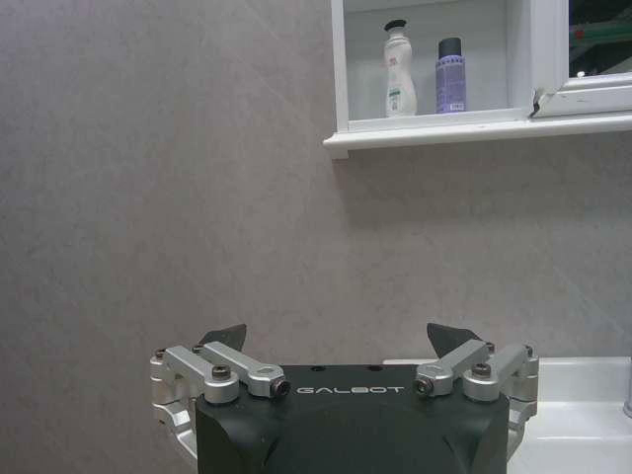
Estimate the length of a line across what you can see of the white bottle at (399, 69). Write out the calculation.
Physical span ≈ 14.3 cm
Edge pixels: (398, 20), (401, 115)
Span in pixels = √((401 - 398)² + (115 - 20)²) = 95 px
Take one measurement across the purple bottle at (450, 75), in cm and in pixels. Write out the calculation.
Physical span ≈ 4.1 cm
Edge pixels: (436, 75), (464, 75)
Span in pixels = 464 - 436 = 28 px
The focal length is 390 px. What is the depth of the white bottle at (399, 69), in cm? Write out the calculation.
Depth = focal length × physical span / span in pixels = 390 × 14.3 / 95 = 58.7 cm
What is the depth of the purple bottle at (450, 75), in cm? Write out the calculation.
Depth = focal length × physical span / span in pixels = 390 × 4.1 / 28 = 57.1 cm
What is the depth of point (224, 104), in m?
0.701
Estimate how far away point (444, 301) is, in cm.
68.1
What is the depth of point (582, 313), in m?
0.653
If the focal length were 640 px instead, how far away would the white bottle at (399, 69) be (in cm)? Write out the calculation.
Depth = focal length × physical span / span in pixels = 640 × 14.3 / 95 = 96.3 cm
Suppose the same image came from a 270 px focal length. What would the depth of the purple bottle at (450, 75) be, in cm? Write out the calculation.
Depth = focal length × physical span / span in pixels = 270 × 4.1 / 28 = 39.5 cm
